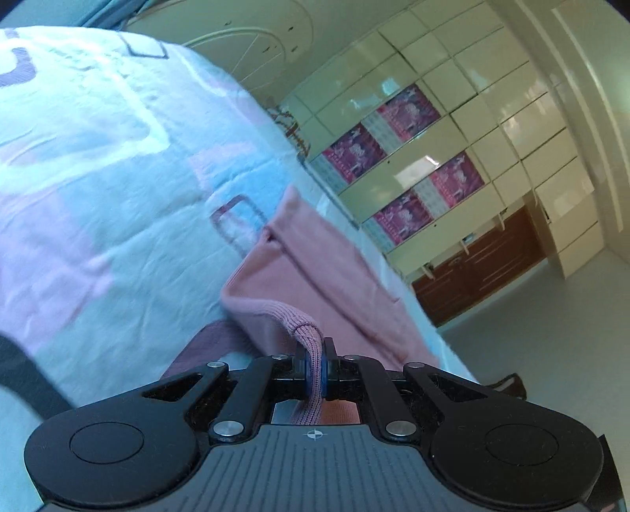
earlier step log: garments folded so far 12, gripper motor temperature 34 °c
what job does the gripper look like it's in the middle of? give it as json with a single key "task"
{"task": "handling a piece of clothing on a bed, maybe folding it"}
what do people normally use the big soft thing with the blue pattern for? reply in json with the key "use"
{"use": "covering a bed"}
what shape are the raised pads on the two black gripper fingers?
they're round, like flat discs.
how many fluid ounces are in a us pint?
there are 16 us fluid ounces in a us pint.
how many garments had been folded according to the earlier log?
12 garments had been folded by then.
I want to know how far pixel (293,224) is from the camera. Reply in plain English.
That's 0.39 m.
